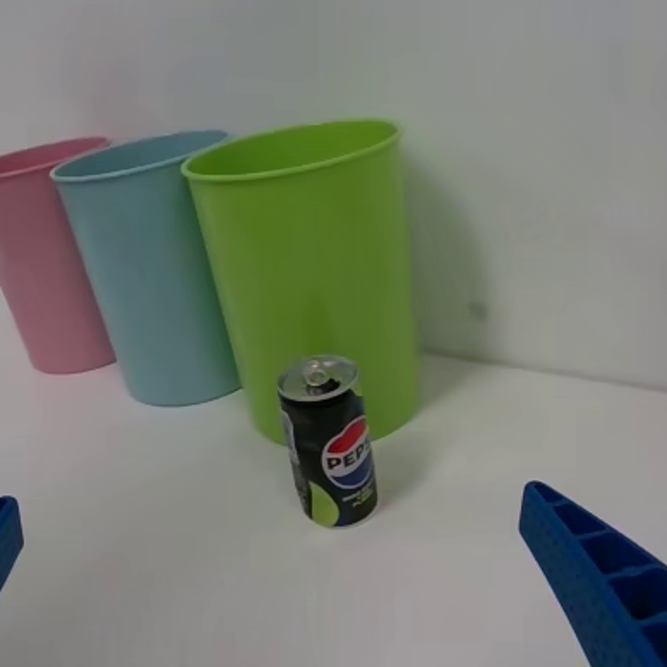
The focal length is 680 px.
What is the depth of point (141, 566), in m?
0.444
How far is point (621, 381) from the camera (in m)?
0.529
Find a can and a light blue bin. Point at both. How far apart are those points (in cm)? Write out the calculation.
Can: at (330, 443), depth ≈ 41.3 cm
Light blue bin: at (158, 268), depth ≈ 56.8 cm
Difference in the image plane ≈ 17.5 cm
Depth difference = 56.8 - 41.3 = 15.5 cm
Straight-line distance = √(difference in the image plane² + depth difference²) = √(17.5² + 15.5²) = 23.4 cm
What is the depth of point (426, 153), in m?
0.542
